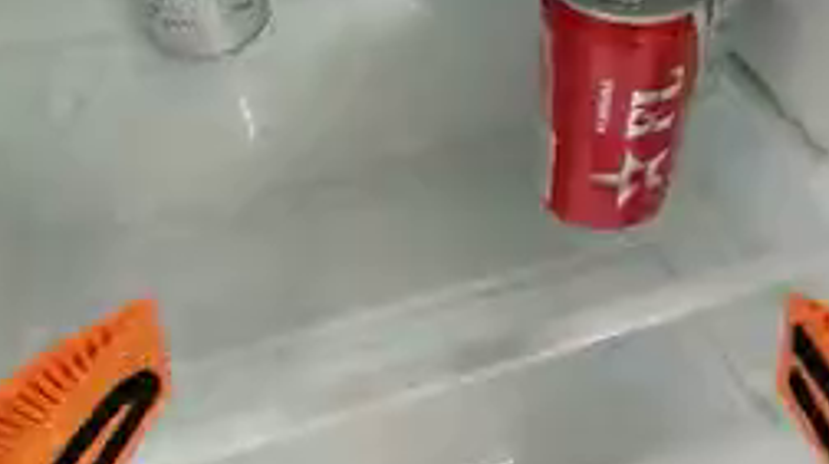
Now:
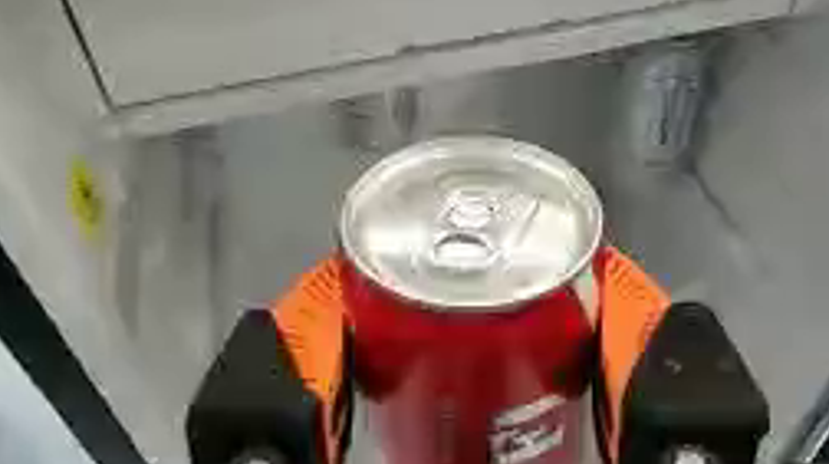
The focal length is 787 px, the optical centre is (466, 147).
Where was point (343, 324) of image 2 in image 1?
moved
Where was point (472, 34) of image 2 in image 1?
out of view
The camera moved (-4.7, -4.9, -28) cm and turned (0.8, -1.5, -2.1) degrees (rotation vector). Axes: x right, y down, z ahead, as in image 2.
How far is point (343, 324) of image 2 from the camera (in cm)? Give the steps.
Same point in image 1: it moved, so can't triangulate
Depth ≈ 16.7 cm
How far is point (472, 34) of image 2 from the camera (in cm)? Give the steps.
Same point in image 1: out of view, so can't triangulate
Depth ≈ 36.0 cm
